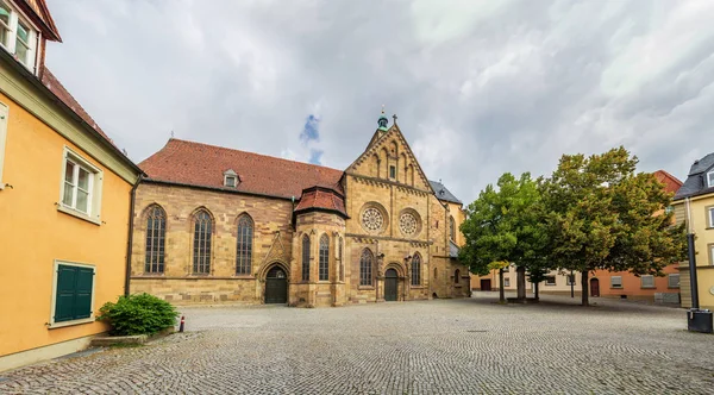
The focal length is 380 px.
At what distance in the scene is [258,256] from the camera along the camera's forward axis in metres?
28.2

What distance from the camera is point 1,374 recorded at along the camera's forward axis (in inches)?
271

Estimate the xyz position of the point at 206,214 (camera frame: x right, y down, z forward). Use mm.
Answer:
(-10607, 1216, 27078)

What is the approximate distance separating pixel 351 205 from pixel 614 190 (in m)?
17.5

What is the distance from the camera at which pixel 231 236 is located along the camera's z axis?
90.4ft

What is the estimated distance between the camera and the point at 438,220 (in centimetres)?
3641

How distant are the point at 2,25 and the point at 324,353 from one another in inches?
393

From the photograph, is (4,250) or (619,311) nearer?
(4,250)

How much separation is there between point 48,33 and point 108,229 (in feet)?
17.2

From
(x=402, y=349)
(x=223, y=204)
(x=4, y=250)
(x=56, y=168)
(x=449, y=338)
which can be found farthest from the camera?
(x=223, y=204)

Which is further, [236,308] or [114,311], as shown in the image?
[236,308]

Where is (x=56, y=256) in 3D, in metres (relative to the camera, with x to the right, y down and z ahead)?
(-6.75, 1.32, 8.63)

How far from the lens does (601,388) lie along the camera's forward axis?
6.75 metres

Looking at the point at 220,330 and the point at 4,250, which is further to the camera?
the point at 220,330

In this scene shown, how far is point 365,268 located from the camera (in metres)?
30.5

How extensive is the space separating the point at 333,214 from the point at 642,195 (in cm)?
1898

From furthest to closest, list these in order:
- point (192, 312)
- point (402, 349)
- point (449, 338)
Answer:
point (192, 312)
point (449, 338)
point (402, 349)

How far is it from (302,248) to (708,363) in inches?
848

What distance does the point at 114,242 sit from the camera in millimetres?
11570

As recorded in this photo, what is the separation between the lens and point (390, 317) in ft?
63.1

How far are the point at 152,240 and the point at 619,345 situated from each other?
25.4 m

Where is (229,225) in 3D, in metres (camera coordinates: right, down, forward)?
(-9.18, 2.01, 27.58)

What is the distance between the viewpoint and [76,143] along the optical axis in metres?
9.48
